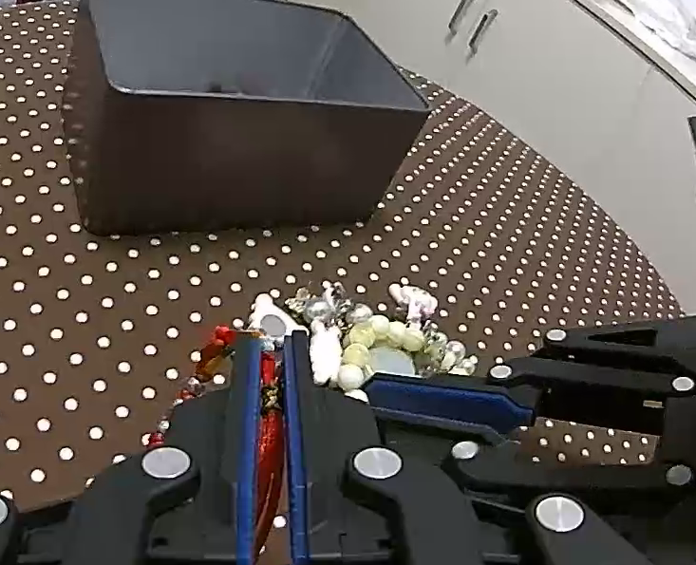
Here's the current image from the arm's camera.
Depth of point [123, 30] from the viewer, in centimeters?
It's about 23.7 cm away.
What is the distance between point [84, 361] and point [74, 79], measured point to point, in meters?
I get 0.121 m.
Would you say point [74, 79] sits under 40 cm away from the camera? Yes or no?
Yes
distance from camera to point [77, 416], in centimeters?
Somewhere near 16.2 cm.
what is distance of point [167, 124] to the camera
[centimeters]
18.5 cm or so.
